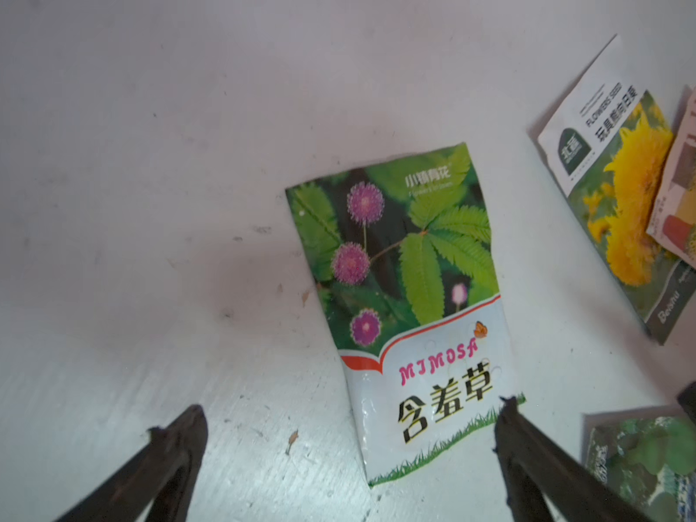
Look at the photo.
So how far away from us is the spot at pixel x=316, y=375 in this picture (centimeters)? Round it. 14cm
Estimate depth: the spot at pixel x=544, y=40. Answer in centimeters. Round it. 18cm
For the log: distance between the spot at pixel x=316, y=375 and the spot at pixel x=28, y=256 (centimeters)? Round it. 12cm
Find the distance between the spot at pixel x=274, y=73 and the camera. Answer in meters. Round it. 0.13m
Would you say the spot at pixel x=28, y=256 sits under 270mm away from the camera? Yes
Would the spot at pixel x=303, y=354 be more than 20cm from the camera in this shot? No
